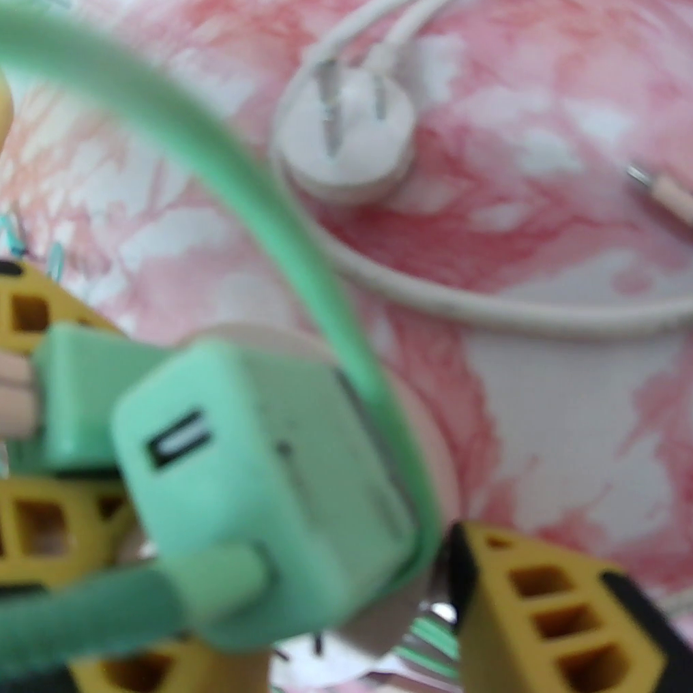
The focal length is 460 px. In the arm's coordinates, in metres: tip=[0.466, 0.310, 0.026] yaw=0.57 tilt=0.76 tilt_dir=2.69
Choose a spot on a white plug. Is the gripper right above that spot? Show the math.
White plug: pixel (346, 136)
Where the gripper would land: (418, 521)
Error right in the image ≈ -0.007 m
Error up in the image ≈ 0.097 m
Image right, in the arm's axes = (cos(yaw), sin(yaw)) = (cos(0.57), sin(0.57)) = (0.842, 0.540)
Image up, in the arm's axes = (-sin(yaw), cos(yaw)) = (-0.540, 0.842)
Move = error right × image right + error up × image up = -0.007 × (0.842, 0.540) + 0.097 × (-0.540, 0.842) = (-0.058, 0.078) m
Target = tip + move = (0.466, 0.310) + (-0.058, 0.078) = (0.408, 0.388) m
Distance to move = √((-0.058)² + 0.078²) = 0.097 m
Lined up (within 0.02 m)? 0.097 ≥ 0.02, so no
